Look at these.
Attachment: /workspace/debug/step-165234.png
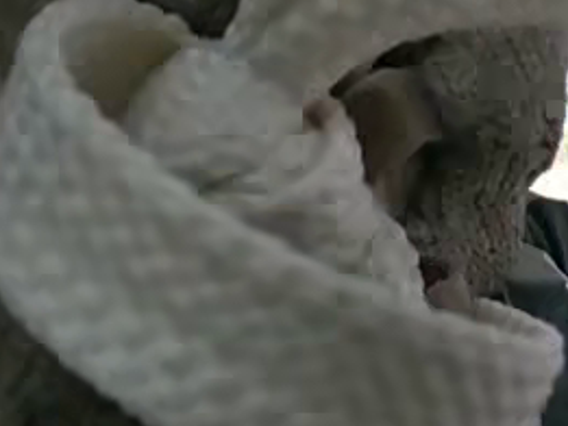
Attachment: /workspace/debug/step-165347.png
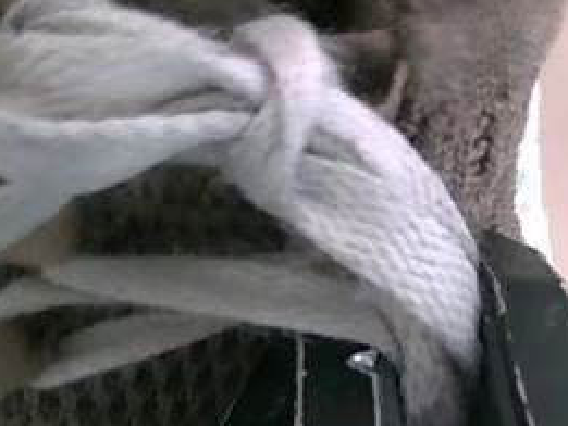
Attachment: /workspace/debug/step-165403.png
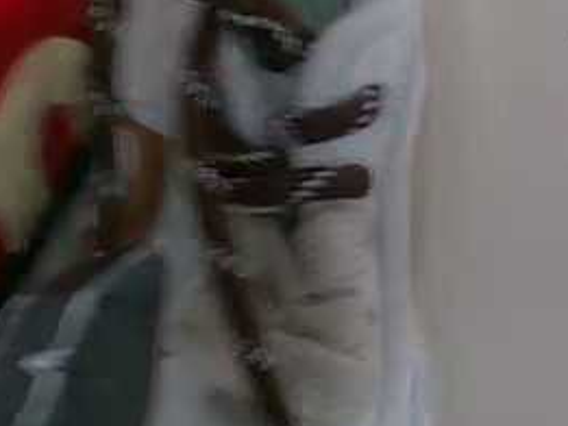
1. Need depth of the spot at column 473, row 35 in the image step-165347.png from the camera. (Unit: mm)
83
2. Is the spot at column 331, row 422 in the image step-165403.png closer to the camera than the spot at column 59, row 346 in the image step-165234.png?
No
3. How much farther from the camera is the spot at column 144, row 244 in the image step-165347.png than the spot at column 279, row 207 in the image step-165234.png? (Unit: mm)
21
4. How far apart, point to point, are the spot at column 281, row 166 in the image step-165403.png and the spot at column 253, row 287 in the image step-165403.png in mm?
20
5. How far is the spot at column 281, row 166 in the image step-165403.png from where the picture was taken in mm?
139
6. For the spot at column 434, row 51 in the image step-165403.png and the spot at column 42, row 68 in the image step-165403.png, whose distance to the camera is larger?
spot at column 434, row 51 in the image step-165403.png
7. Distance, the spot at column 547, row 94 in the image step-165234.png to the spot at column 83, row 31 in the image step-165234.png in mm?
42
